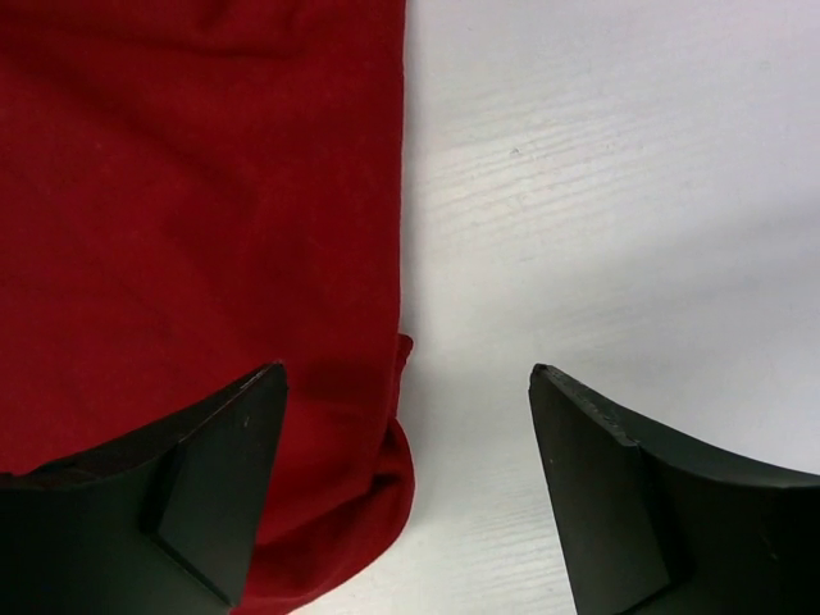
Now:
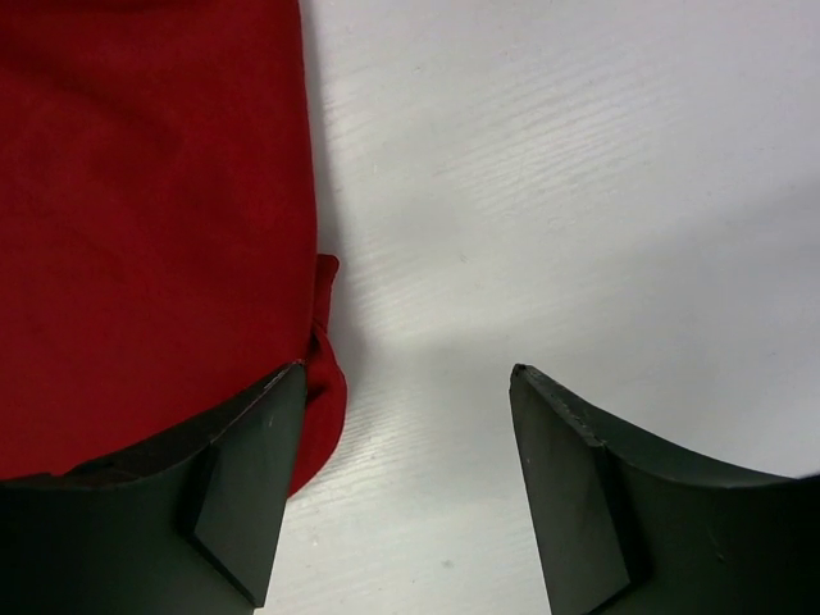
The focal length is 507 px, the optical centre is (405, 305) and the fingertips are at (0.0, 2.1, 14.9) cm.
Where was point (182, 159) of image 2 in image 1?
[260, 222]
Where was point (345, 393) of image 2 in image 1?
[413, 479]
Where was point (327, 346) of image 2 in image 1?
[399, 433]
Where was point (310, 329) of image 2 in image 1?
[386, 424]
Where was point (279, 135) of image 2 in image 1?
[370, 207]
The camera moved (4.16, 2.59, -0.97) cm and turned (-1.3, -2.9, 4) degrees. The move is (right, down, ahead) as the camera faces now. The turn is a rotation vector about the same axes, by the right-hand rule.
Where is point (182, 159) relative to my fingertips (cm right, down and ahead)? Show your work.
Same point in image 1: (260, 222)
Lens distortion: small
With the camera's turn undone = (260, 222) rotated by (1.3, 2.9, -4) degrees = (281, 221)
Parallax in x = 281 - 182 = 99 px
Pixels from centre = 281 - 405 = -124 px
Depth = (focal length * move right - pixels from centre * move ahead) / parallax = (507 * 4.16 - (-124) * (-0.97)) / 99 = (2109.12 - 120.28) / 99 = 1988.84 / 99 = 20.1 cm
Right of the camera = (x - centre x) * depth / focal length = (182 - 405) * 20.1 / 507 = -8.8 cm
Down from the camera = (y - centre y) * depth / focal length = (159 - 305) * 20.1 / 507 = -5.8 cm
Offset = (right, down, depth) - fingertips = (-8.8, -5.8, 20.1) - (0.0, 2.1, 14.9) = (-8.8, -7.9, 5.2) cm
Between the fingers? no
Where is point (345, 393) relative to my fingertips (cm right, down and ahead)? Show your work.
Same point in image 1: (413, 479)
Lens distortion: small
With the camera's turn undone = (413, 479) rotated by (1.3, 2.9, -4) degrees = (450, 465)
Parallax in x = 450 - 345 = 105 px
Pixels from centre = 450 - 405 = 45 px
Depth = (focal length * move right - pixels from centre * move ahead) / parallax = (507 * 4.16 - 45 * (-0.97)) / 105 = (2109.12 - (-43.65)) / 105 = 2152.77 / 105 = 20.5 cm
Right of the camera = (x - centre x) * depth / focal length = (345 - 405) * 20.5 / 507 = -2.4 cm
Down from the camera = (y - centre y) * depth / focal length = (393 - 305) * 20.5 / 507 = 3.6 cm
Offset = (right, down, depth) - fingertips = (-2.4, 3.6, 20.5) - (0.0, 2.1, 14.9) = (-2.4, 1.5, 5.6) cm
Between the fingers? no
